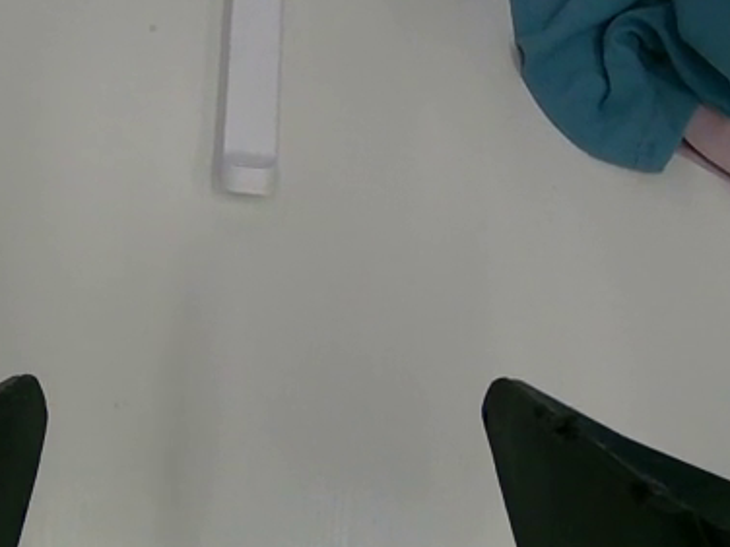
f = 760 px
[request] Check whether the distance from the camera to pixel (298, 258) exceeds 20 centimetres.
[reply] yes
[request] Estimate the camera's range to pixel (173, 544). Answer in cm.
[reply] Roughly 35.5 centimetres.
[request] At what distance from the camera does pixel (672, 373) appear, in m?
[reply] The camera is 0.456 metres from pixel (672, 373).
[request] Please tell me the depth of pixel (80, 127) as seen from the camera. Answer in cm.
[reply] The depth is 41.2 centimetres.
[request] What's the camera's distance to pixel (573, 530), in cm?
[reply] Around 11.2 centimetres.
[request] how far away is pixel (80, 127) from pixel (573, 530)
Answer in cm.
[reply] approx 37.5 centimetres
